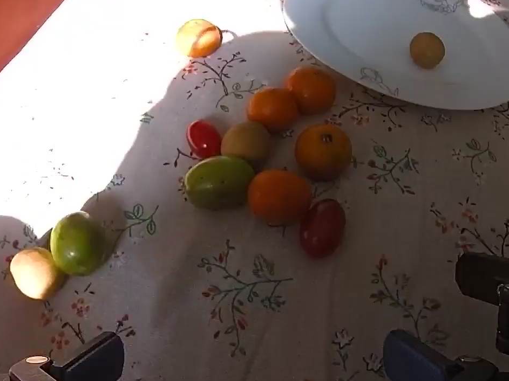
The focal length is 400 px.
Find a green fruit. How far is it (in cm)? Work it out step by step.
Pixel: (216, 183)
Endpoints: (184, 182), (249, 182)
Size in pixels = 249 − 184 = 65 px
Real size ≈ 3.2 cm
Distance from the camera = focal length × real size / size in pixels = 400 × 3.2 / 65 = 19.7 cm
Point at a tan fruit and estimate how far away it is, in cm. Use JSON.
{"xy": [36, 275], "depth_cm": 17.8}
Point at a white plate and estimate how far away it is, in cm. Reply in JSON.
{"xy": [357, 18], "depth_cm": 28.5}
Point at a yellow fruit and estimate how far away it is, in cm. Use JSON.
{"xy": [426, 47], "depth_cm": 24.1}
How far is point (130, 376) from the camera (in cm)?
17.1
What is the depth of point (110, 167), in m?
0.231
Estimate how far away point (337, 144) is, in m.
0.203
